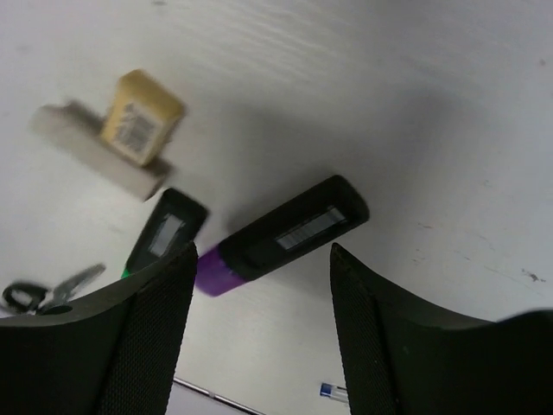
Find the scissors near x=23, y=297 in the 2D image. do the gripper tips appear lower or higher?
Higher

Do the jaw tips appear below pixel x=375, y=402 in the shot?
No

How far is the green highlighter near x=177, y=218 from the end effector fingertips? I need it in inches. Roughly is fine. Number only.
2

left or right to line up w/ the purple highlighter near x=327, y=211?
right

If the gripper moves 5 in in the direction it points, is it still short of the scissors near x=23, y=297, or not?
No

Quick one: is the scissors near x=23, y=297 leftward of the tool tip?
Yes

